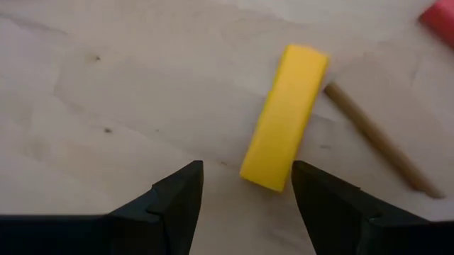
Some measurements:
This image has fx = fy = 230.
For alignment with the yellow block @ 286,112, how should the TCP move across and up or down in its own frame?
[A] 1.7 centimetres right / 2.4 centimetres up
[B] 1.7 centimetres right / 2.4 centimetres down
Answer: [A] 1.7 centimetres right / 2.4 centimetres up
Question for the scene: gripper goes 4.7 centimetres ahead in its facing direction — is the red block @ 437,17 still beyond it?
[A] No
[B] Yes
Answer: [A] No
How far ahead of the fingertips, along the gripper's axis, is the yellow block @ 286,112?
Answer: 0.9 centimetres.
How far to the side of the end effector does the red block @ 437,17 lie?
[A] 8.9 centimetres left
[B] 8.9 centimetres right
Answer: [B] 8.9 centimetres right
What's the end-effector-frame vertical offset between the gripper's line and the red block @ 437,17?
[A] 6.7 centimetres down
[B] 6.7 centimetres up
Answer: [B] 6.7 centimetres up
